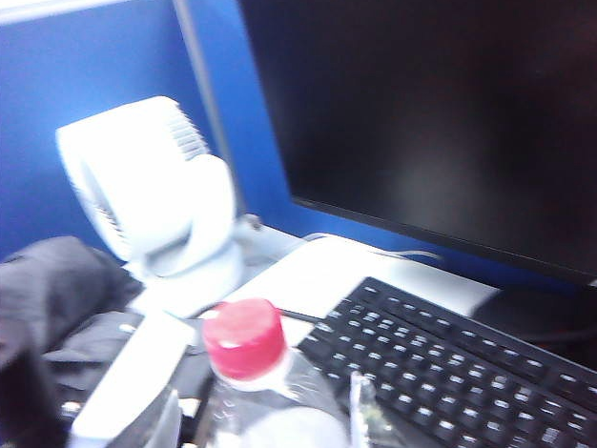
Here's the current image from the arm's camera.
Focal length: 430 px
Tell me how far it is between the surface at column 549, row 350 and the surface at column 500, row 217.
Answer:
about 15 cm
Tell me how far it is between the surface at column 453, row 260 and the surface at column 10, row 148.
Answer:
about 60 cm
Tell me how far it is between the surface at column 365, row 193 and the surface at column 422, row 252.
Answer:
about 21 cm
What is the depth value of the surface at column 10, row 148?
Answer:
about 60 cm
